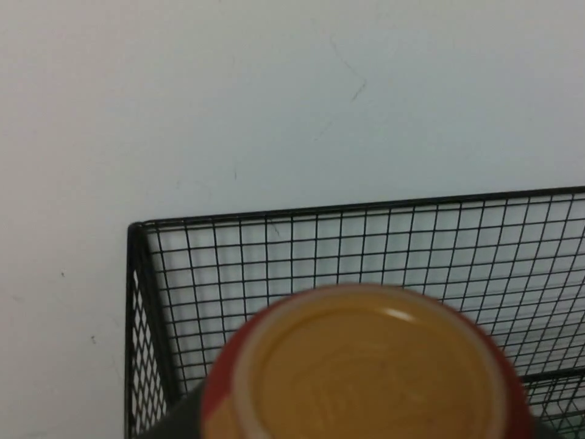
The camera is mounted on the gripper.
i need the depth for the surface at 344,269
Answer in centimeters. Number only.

31.1

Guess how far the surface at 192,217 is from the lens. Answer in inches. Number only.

10.7

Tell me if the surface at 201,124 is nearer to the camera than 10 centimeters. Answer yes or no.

no

